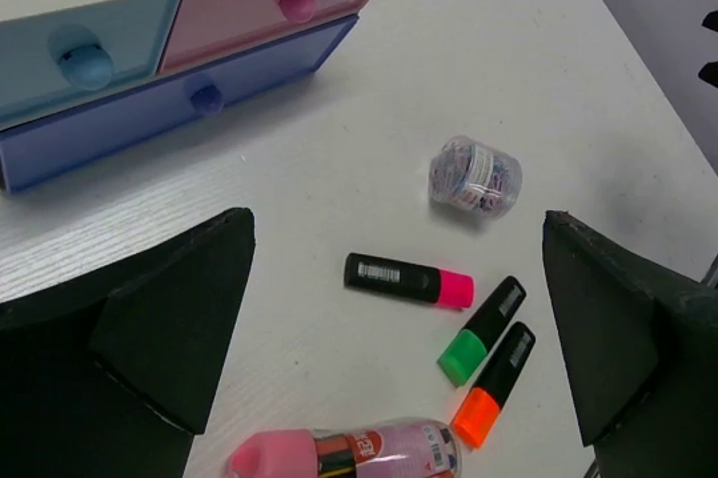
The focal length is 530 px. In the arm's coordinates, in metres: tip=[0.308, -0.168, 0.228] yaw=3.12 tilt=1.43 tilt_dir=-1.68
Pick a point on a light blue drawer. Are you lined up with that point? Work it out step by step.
Light blue drawer: at (57, 57)
Spot straight below the gripper: (208, 343)
Gap right in the picture ≈ -0.105 m
Gap up in the picture ≈ 0.078 m
Picture right, in the arm's axes = (cos(yaw), sin(yaw)) = (cos(3.12), sin(3.12)) = (-1.000, 0.022)
Picture up, in the arm's axes = (-sin(yaw), cos(yaw)) = (-0.022, -1.000)
Move = gap right · picture right + gap up · picture up = -0.105 · (-1.000, 0.022) + 0.078 · (-0.022, -1.000) = (0.103, -0.080) m
Goal = tip + move = (0.308, -0.168) + (0.103, -0.080) = (0.411, -0.248) m
Length of the move = √(0.103² + (-0.080)²) = 0.130 m
Lined up (within 0.02 m)? 0.130 ≥ 0.02, so no
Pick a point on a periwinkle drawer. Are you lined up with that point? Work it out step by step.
Periwinkle drawer: at (43, 148)
Spot straight below the gripper: (208, 343)
Gap right in the picture ≈ -0.108 m
Gap up in the picture ≈ 0.073 m
Picture right, in the arm's axes = (cos(yaw), sin(yaw)) = (cos(3.12), sin(3.12)) = (-1.000, 0.022)
Picture up, in the arm's axes = (-sin(yaw), cos(yaw)) = (-0.022, -1.000)
Move = gap right · picture right + gap up · picture up = -0.108 · (-1.000, 0.022) + 0.073 · (-0.022, -1.000) = (0.106, -0.075) m
Goal = tip + move = (0.308, -0.168) + (0.106, -0.075) = (0.414, -0.243) m
Length of the move = √(0.106² + (-0.075)²) = 0.130 m
Lined up (within 0.02 m)? 0.130 ≥ 0.02, so no
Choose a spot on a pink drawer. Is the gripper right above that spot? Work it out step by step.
Pink drawer: at (235, 12)
Spot straight below the gripper: (208, 343)
Gap right in the picture ≈ -0.044 m (as if seen from straight overhead; perspective puts the point's pixel right of the landing spot)
Gap up in the picture ≈ 0.132 m
Picture right, in the arm's axes = (cos(yaw), sin(yaw)) = (cos(3.12), sin(3.12)) = (-1.000, 0.022)
Picture up, in the arm's axes = (-sin(yaw), cos(yaw)) = (-0.022, -1.000)
Move = gap right · picture right + gap up · picture up = -0.044 · (-1.000, 0.022) + 0.132 · (-0.022, -1.000) = (0.041, -0.133) m
Goal = tip + move = (0.308, -0.168) + (0.041, -0.133) = (0.349, -0.301) m
Length of the move = √(0.041² + (-0.133)²) = 0.139 m
Lined up (within 0.02 m)? 0.139 ≥ 0.02, so no
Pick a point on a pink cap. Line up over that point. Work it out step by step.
Pink cap: at (271, 454)
Spot straight below the gripper: (208, 343)
Gap right in the picture ≈ 0.036 m
Gap up in the picture ≈ -0.058 m
Picture right, in the arm's axes = (cos(yaw), sin(yaw)) = (cos(3.12), sin(3.12)) = (-1.000, 0.022)
Picture up, in the arm's axes = (-sin(yaw), cos(yaw)) = (-0.022, -1.000)
Move = gap right · picture right + gap up · picture up = 0.036 · (-1.000, 0.022) + (-0.058) · (-0.022, -1.000) = (-0.035, 0.059) m
Goal = tip + move = (0.308, -0.168) + (-0.035, 0.059) = (0.273, -0.109) m
Length of the move = √((-0.035)² + 0.059²) = 0.069 m
Lined up already (within 0.02 m)? 0.069 ≥ 0.02, so no
